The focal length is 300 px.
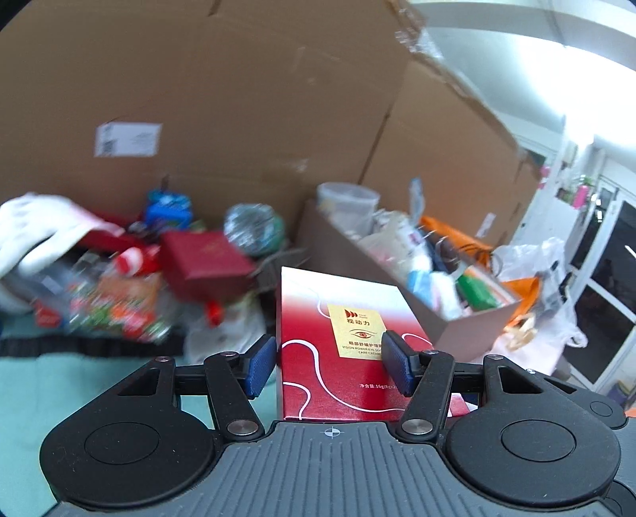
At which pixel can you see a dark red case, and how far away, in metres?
(206, 257), 0.260 metres

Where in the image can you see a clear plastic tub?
(348, 203)

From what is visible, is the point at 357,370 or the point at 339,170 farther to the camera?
the point at 339,170

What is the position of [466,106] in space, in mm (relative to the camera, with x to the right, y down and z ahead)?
(314, -374, 555)

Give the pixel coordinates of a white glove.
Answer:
(35,230)

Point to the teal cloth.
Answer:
[47,381]

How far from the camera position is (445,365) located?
0.092 meters

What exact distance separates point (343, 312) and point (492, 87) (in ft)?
9.034

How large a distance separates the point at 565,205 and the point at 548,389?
1881mm

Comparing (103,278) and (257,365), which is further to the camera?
(103,278)

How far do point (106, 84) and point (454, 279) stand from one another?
0.554m

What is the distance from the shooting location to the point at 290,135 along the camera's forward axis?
0.398m

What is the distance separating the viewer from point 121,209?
0.313 meters

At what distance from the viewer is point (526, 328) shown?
1.779 feet

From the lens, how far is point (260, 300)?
0.370m

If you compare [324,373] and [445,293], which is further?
[445,293]

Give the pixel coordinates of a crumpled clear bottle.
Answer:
[254, 230]

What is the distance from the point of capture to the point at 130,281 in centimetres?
21.4

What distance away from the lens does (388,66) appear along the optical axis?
0.405 meters

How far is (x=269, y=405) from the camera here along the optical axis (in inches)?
10.32

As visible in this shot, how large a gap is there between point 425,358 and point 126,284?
23.1 centimetres

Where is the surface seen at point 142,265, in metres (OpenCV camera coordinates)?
(-0.169, -0.004, 0.232)

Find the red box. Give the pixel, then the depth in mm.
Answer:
(337, 342), 150 mm
